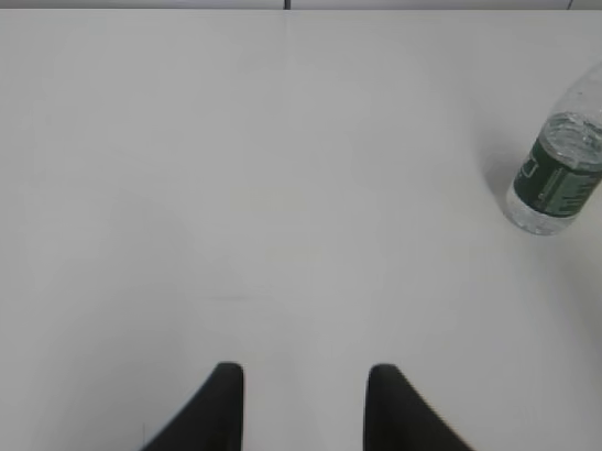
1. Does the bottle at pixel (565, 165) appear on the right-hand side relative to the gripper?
Yes
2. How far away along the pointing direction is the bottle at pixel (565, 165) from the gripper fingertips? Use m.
Roughly 0.301 m
